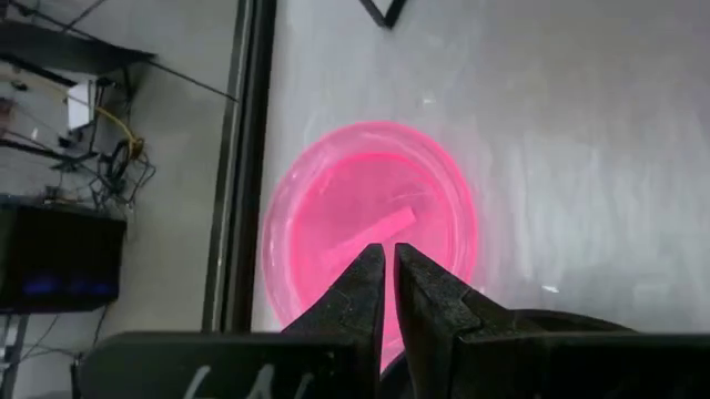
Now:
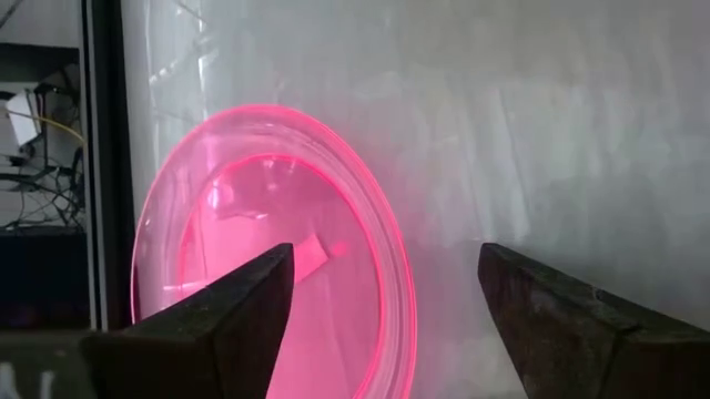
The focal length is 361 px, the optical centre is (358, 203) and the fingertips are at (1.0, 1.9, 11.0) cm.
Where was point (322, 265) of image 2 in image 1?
[411, 225]
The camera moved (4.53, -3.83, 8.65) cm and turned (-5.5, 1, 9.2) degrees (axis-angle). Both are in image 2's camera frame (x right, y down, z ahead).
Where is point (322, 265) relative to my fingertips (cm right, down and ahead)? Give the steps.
In image 1: (411, 225)
Lens distortion: small
Without the rotation = (411, 225) rotated by (5.5, -1, -9.2) degrees = (405, 182)
Disparity in x = 405 - 322 = 83 px
Pixels from centre = 405 - 358 = 47 px
Depth = (focal length * move right - pixels from centre * move ahead) / disparity = (361 * 4.53 - 47 * 8.65) / 83 = (1635.33 - 406.55) / 83 = 1228.78 / 83 = 14.8 cm
Right of the camera = (x - centre x) * depth / focal length = (322 - 358) * 14.8 / 361 = -1.5 cm
Down from the camera = (y - centre y) * depth / focal length = (265 - 203) * 14.8 / 361 = 2.5 cm
Offset = (right, down, depth) - fingertips = (-1.5, 2.5, 14.8) - (1.0, 1.9, 11.0) = (-2.5, 0.6, 3.8) cm
Between the fingers? no
